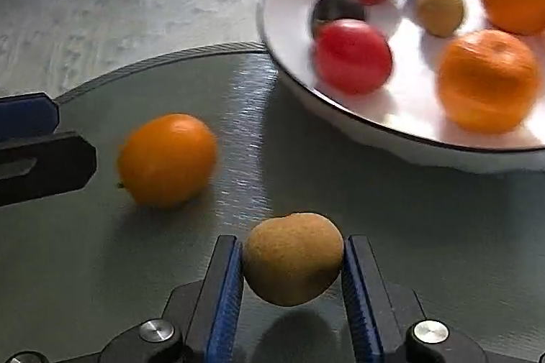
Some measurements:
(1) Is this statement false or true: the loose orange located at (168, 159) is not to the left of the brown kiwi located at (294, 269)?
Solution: false
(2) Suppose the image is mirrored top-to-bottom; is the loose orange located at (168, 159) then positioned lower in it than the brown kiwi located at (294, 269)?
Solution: yes
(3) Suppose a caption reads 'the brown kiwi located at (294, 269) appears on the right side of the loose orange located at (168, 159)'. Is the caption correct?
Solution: yes
